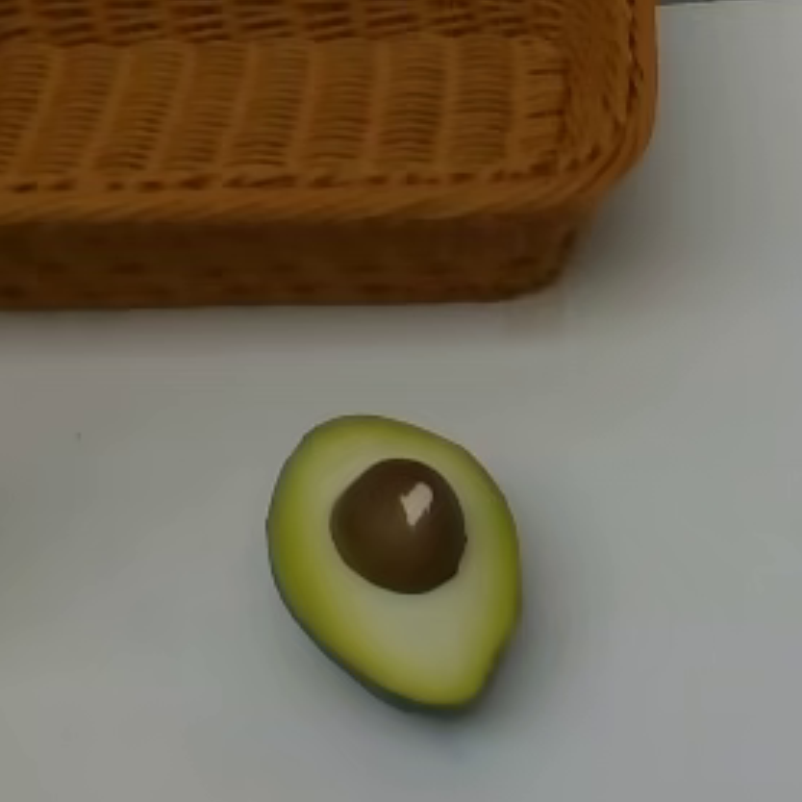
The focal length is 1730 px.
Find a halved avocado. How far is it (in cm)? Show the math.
Location: (399, 558)
Opposite edges: (271, 497), (516, 619)
Size in the image = sqrt((516 - 271)**2 + (619 - 497)**2) = 274 px
Physical size ~ 7.3 cm
Depth = focal length * physical size / size in the image = 1730 * 7.3 / 274 = 46.1 cm
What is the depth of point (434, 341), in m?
0.558
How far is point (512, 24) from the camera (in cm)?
67.1
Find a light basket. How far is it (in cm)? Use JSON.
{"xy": [191, 240], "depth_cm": 53.1}
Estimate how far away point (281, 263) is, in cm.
54.7
